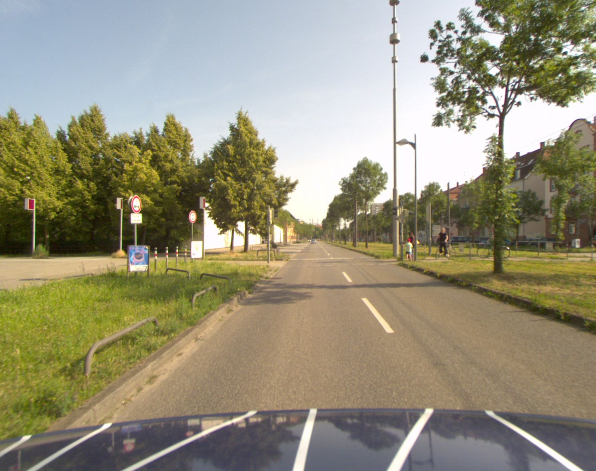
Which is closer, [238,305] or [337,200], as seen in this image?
[238,305]

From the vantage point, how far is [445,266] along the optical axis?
15140mm

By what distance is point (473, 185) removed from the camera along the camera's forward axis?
33.6 metres

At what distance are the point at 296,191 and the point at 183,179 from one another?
974 centimetres

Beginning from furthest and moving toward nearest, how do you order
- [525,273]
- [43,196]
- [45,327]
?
1. [43,196]
2. [525,273]
3. [45,327]

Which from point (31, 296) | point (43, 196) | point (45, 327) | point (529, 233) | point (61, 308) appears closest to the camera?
point (45, 327)

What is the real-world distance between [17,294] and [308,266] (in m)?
12.1

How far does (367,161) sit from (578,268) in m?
23.4

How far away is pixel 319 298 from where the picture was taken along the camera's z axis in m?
9.20

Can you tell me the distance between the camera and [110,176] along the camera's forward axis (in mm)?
29874

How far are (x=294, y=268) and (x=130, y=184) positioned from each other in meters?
15.3

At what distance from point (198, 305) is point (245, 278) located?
5.41 meters

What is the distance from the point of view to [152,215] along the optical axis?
2549cm

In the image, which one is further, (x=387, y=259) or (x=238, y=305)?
(x=387, y=259)

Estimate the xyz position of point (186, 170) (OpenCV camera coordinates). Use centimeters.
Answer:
(-1002, -591, 3185)

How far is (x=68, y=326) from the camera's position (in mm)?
5889

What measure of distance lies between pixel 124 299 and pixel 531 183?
6888cm

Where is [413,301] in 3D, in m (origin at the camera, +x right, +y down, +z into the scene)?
(2.86, 1.63, 8.28)

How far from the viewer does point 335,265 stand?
1869 cm

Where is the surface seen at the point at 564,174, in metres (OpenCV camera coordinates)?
(17.53, -3.98, 21.61)

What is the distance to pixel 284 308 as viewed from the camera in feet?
26.7

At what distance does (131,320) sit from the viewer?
6364 millimetres

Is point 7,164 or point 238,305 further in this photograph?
point 7,164
